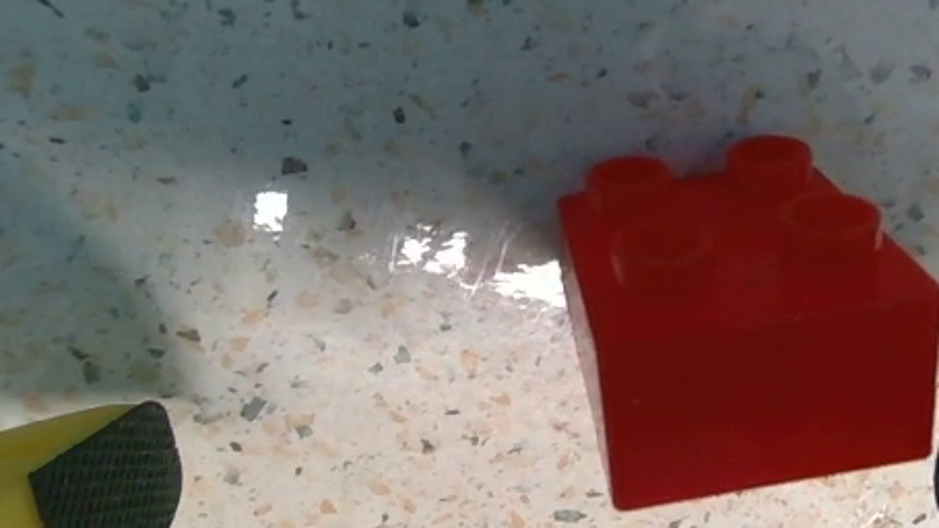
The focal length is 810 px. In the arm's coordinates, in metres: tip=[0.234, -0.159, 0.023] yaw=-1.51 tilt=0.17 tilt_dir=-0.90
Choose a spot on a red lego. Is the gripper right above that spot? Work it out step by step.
Red lego: at (760, 333)
Spot straight below the gripper: (542, 373)
Gap right in the picture ≈ 0.016 m
Gap up in the picture ≈ 0.025 m
Picture right, in the arm's axes = (cos(yaw), sin(yaw)) = (cos(-1.51), sin(-1.51)) = (0.061, -0.998)
Picture up, in the arm's axes = (-sin(yaw), cos(yaw)) = (0.998, 0.061)
Move = gap right × picture right + gap up × picture up = 0.016 × (0.061, -0.998) + 0.025 × (0.998, 0.061) = (0.026, -0.014) m
Goal = tip + move = (0.234, -0.159) + (0.026, -0.014) = (0.260, -0.173) m
Length of the move = √(0.026² + (-0.014)²) = 0.030 m
Lined up (within 0.02 m)? 0.030 ≥ 0.02, so no
